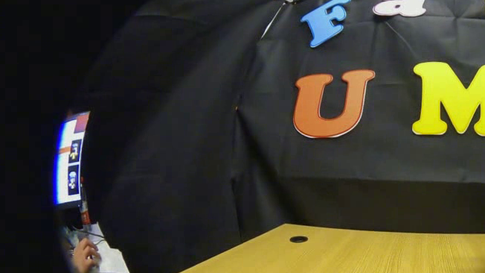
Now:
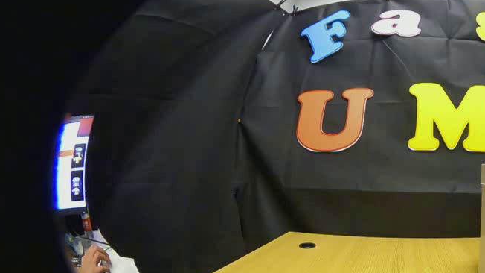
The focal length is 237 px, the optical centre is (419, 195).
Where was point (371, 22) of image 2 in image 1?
[373, 4]
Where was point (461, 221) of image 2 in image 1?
[471, 215]
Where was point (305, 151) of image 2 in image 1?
[302, 137]
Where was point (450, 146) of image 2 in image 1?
[459, 130]
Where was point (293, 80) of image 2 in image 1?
[292, 65]
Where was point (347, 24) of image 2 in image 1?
[347, 8]
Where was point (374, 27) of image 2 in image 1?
[376, 8]
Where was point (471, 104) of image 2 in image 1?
[482, 83]
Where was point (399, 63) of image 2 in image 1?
[403, 43]
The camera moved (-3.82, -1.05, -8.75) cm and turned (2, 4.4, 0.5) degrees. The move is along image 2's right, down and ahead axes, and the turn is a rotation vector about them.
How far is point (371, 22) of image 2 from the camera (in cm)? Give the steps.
Match in image 1: (373, 4)
Lens distortion: too large to triangulate
Depth by eye: about 75.2 cm
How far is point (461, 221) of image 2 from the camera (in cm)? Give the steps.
Match in image 1: (471, 215)
Lens distortion: small
Without the rotation = (471, 215) rotated by (-2, -4.4, -0.5) degrees = (453, 223)
Parallax in x = 453 - 461 = -8 px, too small to triangulate
Depth by eye: about 79.6 cm
